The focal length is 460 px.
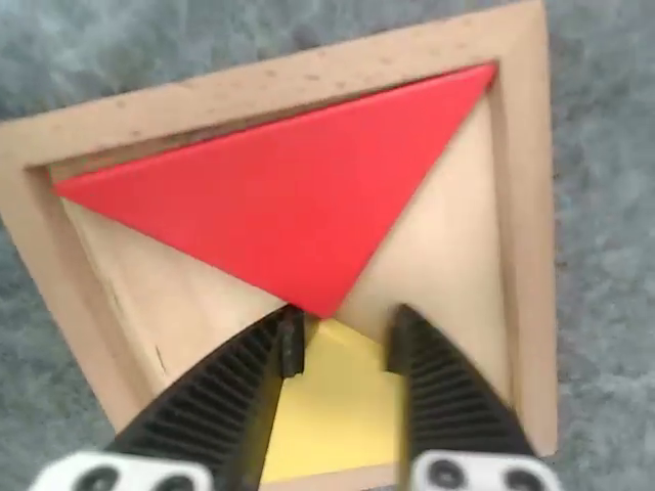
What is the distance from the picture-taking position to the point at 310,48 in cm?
11.2

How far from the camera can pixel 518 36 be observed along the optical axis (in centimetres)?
10.8

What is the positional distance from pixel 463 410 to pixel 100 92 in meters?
0.11

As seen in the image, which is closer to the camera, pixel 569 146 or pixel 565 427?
pixel 569 146

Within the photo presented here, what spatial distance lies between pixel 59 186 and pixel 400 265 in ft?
0.30

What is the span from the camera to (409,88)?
0.369 feet

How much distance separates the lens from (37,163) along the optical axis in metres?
0.12

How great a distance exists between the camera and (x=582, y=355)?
14.5cm

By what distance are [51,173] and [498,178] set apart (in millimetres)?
117

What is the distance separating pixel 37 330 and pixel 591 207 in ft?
0.53

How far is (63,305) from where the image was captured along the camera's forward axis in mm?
128

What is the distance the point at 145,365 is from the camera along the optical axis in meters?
0.14

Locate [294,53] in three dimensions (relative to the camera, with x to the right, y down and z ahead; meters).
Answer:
(-0.007, -0.045, 0.113)

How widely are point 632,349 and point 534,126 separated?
0.08 m

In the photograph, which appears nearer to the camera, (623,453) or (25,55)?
(25,55)

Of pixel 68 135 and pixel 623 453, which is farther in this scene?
pixel 623 453

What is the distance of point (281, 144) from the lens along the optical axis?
0.383ft

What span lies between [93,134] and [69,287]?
42mm

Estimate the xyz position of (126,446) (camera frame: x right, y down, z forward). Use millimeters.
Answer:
(-33, 35, 79)

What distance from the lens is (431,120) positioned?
11.5 cm

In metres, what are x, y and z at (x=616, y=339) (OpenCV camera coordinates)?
(0.091, 0.030, 0.143)
